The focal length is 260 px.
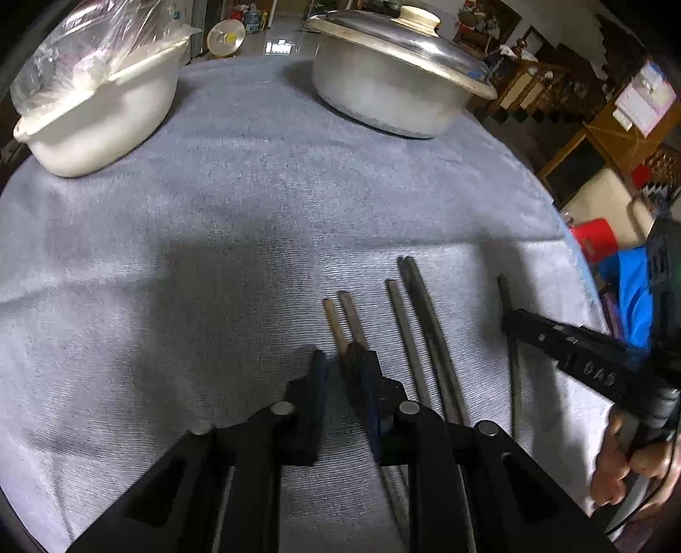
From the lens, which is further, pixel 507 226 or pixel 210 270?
pixel 507 226

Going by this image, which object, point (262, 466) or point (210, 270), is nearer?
point (262, 466)

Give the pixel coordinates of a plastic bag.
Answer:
[88,62]

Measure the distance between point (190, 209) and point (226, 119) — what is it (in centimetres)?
11.6

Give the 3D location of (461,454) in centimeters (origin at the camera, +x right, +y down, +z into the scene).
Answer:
(3.9, 5.2, 6.6)

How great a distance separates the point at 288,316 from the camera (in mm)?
135

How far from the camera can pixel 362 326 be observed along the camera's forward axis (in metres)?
0.144

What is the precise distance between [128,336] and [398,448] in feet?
0.454

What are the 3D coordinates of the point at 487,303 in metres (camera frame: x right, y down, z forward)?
(0.113, 0.009, 0.178)

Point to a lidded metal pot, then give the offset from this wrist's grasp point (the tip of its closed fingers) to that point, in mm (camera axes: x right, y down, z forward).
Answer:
(396, 81), offset (50, -220, 40)

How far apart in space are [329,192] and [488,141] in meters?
0.351

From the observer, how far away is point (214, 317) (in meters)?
0.124

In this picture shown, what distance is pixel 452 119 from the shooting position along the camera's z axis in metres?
0.223

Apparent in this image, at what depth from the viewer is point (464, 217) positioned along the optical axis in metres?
0.212

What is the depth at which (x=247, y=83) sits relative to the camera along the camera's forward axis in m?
0.225

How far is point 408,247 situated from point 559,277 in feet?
0.756

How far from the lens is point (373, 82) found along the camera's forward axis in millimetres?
178

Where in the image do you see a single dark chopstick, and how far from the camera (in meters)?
[515, 383], 0.159 meters

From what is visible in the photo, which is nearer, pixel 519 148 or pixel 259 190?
pixel 259 190

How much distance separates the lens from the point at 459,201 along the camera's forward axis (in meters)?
0.220
